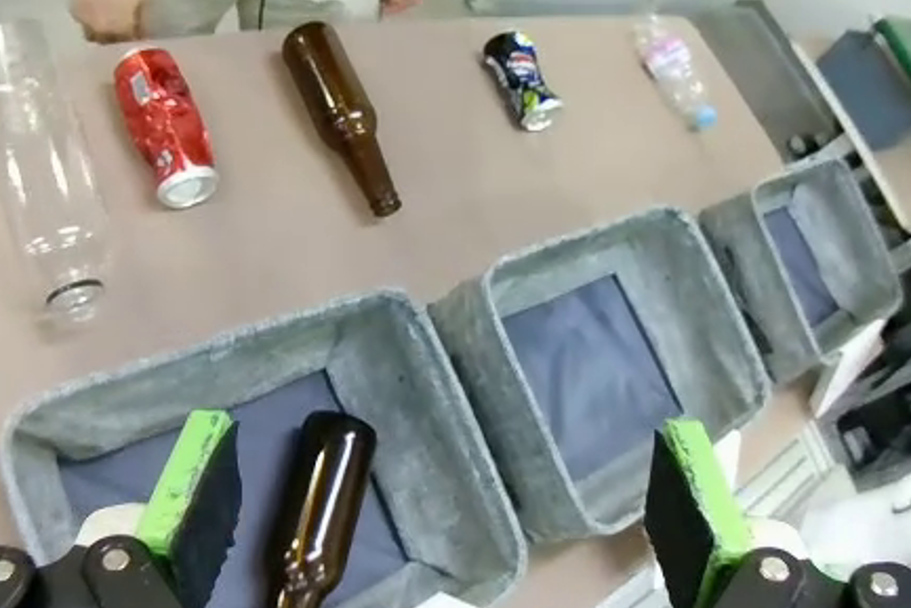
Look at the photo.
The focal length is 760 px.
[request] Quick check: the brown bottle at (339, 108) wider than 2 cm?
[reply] yes
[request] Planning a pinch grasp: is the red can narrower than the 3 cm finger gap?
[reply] no
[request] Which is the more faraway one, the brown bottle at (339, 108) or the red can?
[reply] the brown bottle
